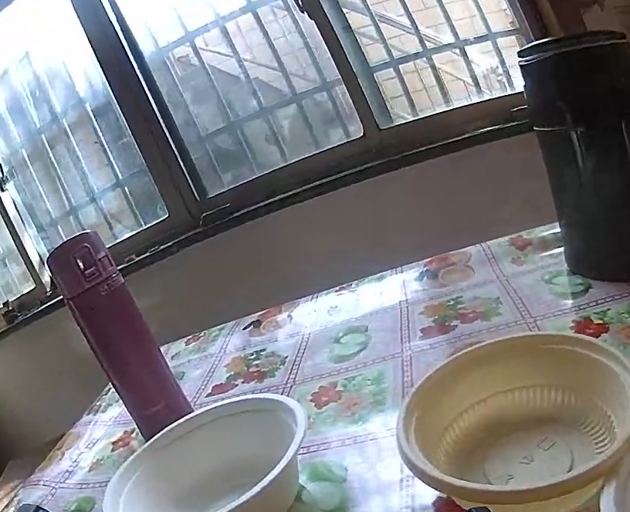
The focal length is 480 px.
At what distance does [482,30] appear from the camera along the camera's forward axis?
1370 millimetres

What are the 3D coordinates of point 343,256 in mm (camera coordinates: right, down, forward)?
(79, 1, 1308)

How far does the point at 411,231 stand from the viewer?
1269mm

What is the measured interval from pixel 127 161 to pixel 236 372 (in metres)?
1.215

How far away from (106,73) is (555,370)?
60.47 inches

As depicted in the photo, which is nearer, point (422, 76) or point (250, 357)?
point (250, 357)

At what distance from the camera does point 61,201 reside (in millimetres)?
1577

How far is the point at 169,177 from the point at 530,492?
1.448 meters

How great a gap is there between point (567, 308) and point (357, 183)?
0.898m

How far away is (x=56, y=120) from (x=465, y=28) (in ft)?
4.622

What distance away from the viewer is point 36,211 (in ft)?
5.208

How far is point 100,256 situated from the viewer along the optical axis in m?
0.423

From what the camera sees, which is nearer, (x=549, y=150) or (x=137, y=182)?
(x=549, y=150)

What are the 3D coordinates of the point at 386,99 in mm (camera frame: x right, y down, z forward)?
(232, -504, 1448)

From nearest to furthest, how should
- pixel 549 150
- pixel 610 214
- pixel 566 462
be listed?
pixel 566 462 → pixel 610 214 → pixel 549 150

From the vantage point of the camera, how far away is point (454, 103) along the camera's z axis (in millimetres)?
1438

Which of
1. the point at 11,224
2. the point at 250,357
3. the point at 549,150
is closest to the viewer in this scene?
the point at 549,150

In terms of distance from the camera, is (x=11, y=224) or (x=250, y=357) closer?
(x=250, y=357)

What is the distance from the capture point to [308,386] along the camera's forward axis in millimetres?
448

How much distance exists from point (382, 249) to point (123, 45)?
1040 millimetres

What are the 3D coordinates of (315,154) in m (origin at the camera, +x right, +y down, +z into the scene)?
(0.006, -0.305, 1.407)

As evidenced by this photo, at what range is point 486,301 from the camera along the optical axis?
483 mm

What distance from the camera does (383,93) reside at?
1444 mm
